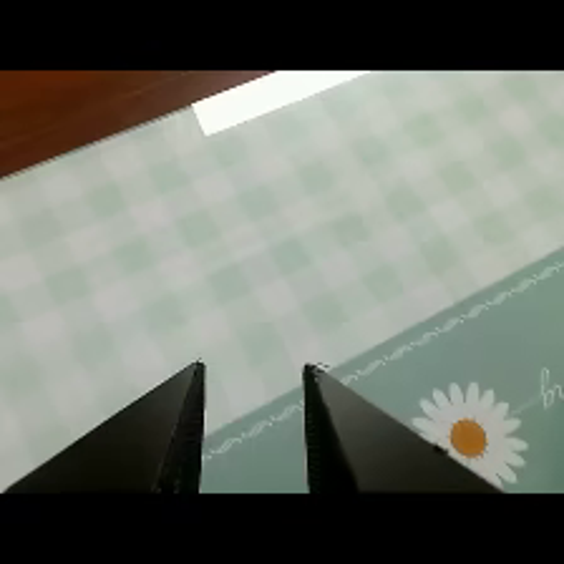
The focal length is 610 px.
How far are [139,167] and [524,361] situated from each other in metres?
0.477

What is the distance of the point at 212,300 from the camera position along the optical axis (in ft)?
2.115

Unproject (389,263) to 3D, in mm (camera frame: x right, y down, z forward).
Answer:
(141, -32, 677)

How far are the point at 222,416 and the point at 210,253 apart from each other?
0.178 metres

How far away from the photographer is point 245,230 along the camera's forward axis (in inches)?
26.59

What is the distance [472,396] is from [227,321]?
26.7 centimetres

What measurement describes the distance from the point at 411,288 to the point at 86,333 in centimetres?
35.2

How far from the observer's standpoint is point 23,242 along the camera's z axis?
2.128 feet

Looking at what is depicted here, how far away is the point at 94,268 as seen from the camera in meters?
0.646

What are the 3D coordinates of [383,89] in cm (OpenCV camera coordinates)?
(15.2, -25.3, 75.6)

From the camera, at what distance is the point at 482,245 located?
0.695m

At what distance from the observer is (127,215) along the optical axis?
26.35 inches

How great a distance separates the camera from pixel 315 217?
68.8 centimetres

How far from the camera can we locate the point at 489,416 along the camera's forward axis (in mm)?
626

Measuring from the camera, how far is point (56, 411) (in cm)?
59.2

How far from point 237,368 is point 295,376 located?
60 millimetres

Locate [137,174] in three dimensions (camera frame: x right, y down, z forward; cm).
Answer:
(-14.2, -13.3, 68.7)

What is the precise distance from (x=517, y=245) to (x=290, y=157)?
0.282 metres
